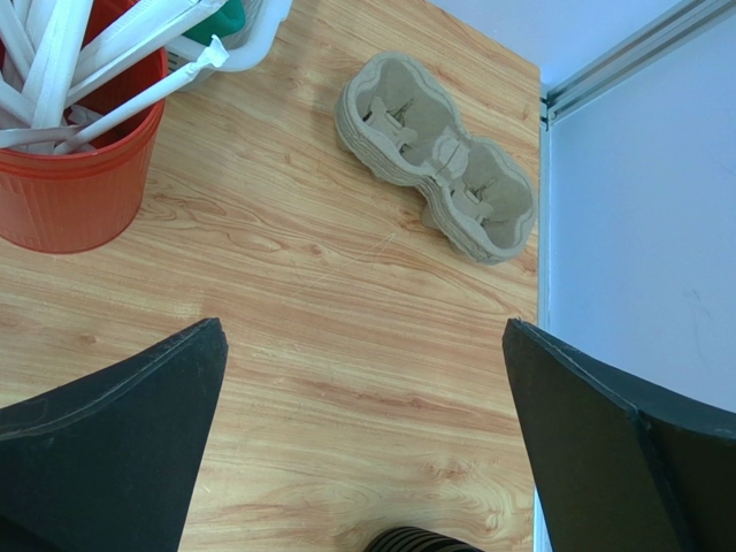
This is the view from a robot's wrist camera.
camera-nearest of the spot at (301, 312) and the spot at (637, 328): the spot at (301, 312)
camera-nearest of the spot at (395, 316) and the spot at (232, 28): the spot at (232, 28)
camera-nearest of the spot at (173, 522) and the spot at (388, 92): the spot at (173, 522)
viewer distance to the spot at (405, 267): 0.465m
